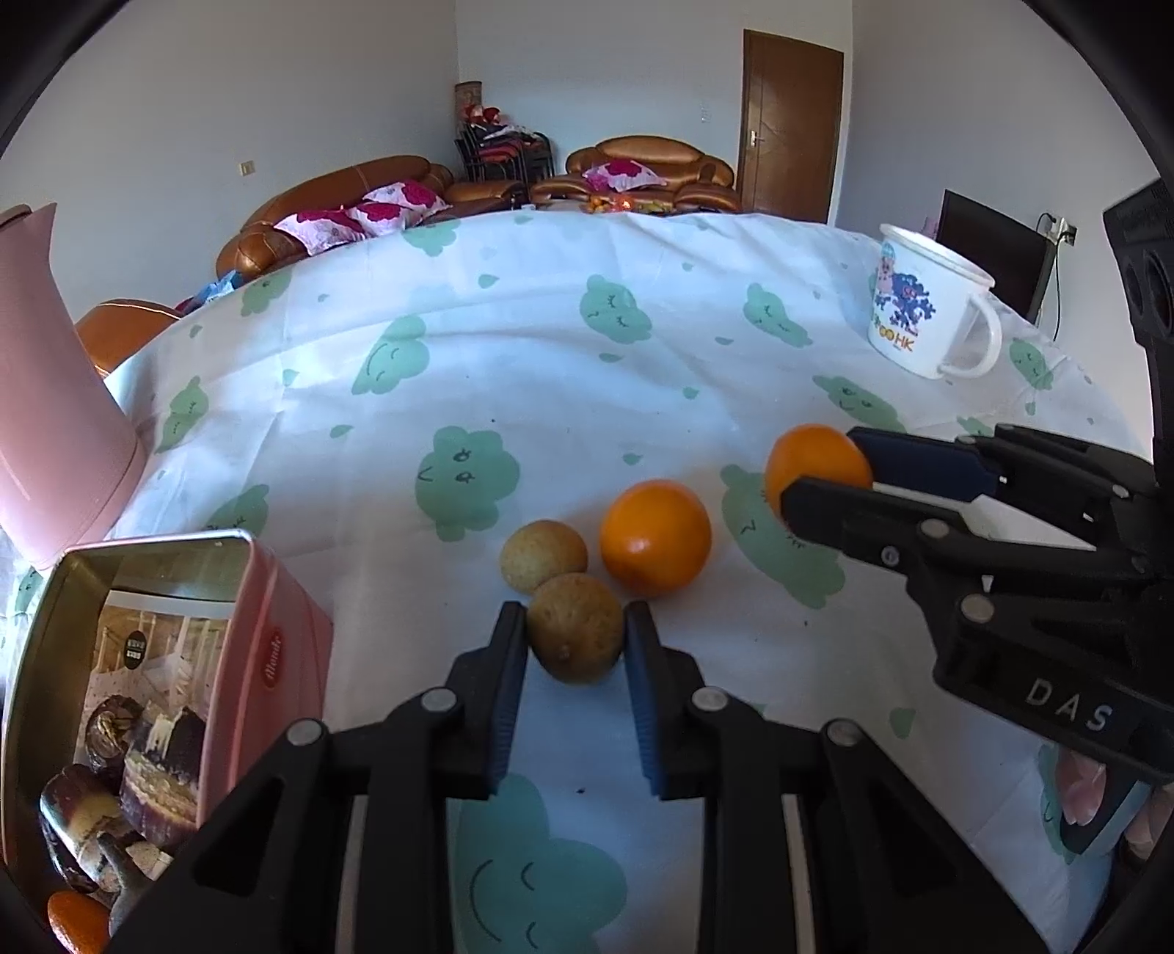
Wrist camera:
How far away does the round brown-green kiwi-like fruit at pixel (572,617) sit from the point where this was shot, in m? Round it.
Approximately 0.11 m.
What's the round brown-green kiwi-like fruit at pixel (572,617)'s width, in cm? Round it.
Approximately 2 cm.
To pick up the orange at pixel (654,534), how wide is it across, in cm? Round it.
Approximately 4 cm.
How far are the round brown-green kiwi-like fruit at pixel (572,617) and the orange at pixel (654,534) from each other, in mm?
Approximately 38 mm.
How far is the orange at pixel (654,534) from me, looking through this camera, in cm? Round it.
Approximately 13 cm.
